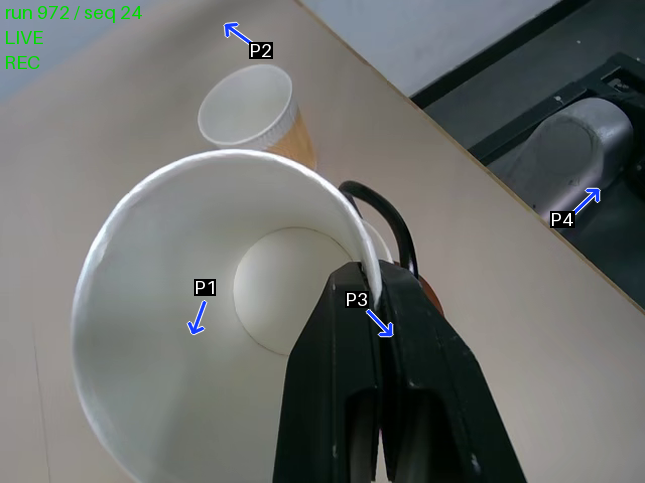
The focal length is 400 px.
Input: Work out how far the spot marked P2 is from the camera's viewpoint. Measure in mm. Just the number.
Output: 467
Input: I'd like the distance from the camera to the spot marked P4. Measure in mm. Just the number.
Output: 402
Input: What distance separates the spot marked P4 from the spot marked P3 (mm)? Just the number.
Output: 437
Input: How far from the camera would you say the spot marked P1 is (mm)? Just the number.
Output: 134
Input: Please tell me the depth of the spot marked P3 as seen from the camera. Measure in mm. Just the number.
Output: 67
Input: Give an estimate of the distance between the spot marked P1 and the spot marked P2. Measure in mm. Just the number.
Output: 448
